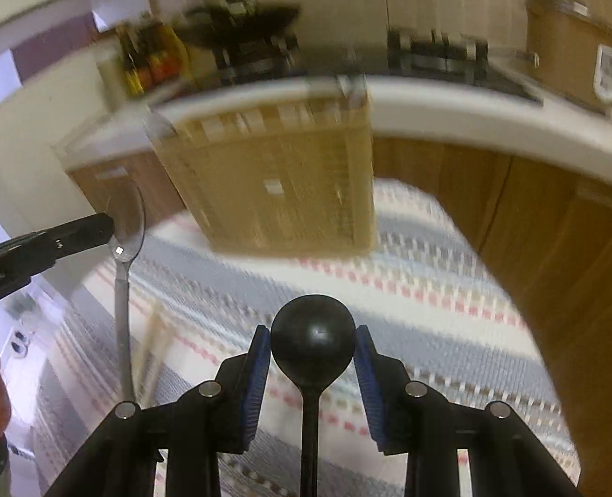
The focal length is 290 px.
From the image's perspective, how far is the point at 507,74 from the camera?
40.2cm

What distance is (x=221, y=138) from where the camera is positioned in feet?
0.642

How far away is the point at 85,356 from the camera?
0.266m

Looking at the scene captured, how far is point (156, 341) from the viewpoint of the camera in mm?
264

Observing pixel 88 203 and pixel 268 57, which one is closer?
pixel 268 57

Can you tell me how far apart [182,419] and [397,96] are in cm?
36.7

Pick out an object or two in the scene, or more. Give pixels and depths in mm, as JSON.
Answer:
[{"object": "ladle", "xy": [312, 336], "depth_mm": 111}]

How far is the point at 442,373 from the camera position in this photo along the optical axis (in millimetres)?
192

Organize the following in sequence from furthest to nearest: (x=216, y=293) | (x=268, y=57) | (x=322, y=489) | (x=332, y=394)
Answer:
(x=268, y=57)
(x=216, y=293)
(x=332, y=394)
(x=322, y=489)

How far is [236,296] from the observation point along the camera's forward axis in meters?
0.282

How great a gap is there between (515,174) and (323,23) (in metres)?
0.723

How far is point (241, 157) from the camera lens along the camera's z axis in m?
0.208

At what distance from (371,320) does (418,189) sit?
260 millimetres

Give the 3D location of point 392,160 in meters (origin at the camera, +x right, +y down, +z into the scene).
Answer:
(0.123, -0.128, 0.389)

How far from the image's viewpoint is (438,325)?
0.220 metres

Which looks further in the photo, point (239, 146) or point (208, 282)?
point (208, 282)

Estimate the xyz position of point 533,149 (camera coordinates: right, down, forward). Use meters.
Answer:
(0.297, -0.137, 0.274)

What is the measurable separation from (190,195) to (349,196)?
150mm
